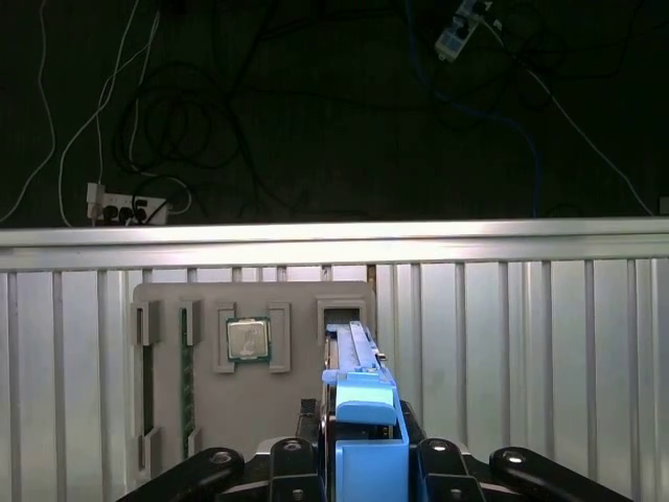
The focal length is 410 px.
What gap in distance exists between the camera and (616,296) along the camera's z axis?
37.4 centimetres

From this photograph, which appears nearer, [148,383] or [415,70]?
[148,383]

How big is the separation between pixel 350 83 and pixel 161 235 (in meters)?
0.988

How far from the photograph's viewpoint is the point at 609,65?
121.8 centimetres

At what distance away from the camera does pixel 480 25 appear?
1.203m

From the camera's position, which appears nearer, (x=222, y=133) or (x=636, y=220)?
(x=636, y=220)

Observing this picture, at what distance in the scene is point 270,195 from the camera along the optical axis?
47.13 inches

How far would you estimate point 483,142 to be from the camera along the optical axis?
3.977ft

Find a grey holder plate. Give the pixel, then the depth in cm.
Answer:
(167, 439), 35.5 cm

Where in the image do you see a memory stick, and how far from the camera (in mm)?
(186,377), 341 mm

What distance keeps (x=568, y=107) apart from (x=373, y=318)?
3.897 ft

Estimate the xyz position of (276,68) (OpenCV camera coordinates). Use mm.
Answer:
(-169, -547, 1196)

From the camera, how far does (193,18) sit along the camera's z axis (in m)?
1.196

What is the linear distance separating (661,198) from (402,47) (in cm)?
89.5

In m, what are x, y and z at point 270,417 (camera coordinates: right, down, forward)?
(-0.056, 0.140, 0.358)

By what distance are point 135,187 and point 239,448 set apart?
3.404ft

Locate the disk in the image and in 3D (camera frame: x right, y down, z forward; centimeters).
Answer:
(355, 361), at (0.9, 4.4, 17.5)

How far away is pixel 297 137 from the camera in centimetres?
119.9

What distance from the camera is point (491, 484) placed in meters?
0.103

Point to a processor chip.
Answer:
(248, 340)

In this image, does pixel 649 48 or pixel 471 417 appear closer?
pixel 471 417
